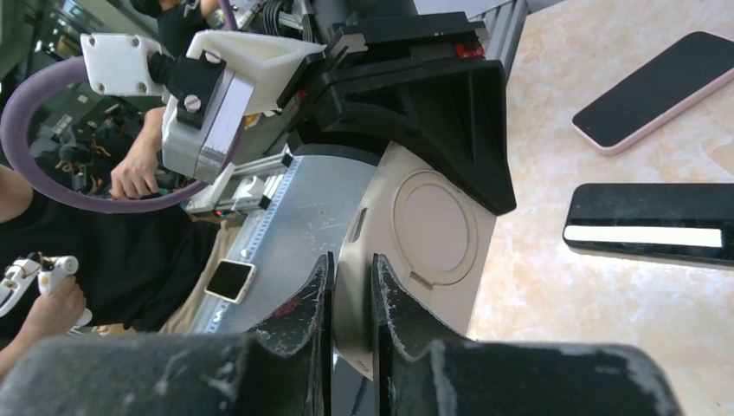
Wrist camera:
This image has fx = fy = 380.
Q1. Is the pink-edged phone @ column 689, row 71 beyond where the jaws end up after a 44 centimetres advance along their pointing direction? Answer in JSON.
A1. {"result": false}

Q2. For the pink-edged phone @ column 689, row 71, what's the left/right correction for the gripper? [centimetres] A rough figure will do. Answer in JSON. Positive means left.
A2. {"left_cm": -33}

